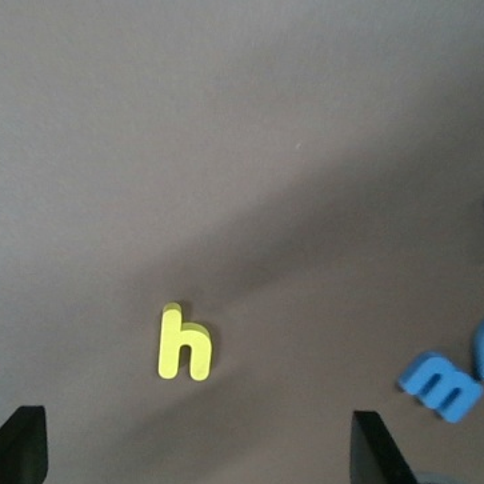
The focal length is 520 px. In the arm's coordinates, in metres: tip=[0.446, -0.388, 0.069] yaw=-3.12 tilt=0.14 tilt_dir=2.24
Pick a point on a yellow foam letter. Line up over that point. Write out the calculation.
Yellow foam letter: at (176, 334)
Going straight down, the gripper lands at: (195, 347)
Offset right in the image: about -0.008 m
Offset up in the image: about 0.007 m
Image right, in the arm's axes = (cos(yaw), sin(yaw)) = (cos(-3.12), sin(-3.12)) = (-1.000, -0.022)
Image up, in the arm's axes = (-sin(yaw), cos(yaw)) = (0.022, -1.000)
Move = offset right * image right + offset up * image up = -0.008 * (-1.000, -0.022) + 0.007 * (0.022, -1.000) = (0.008, -0.007) m
Goal = tip + move = (0.446, -0.388) + (0.008, -0.007) = (0.454, -0.395) m
Distance to move = sqrt(0.008^2 + (-0.007)^2) = 0.011 m
Lined up already (within 0.02 m)? 0.011 < 0.02, so yes
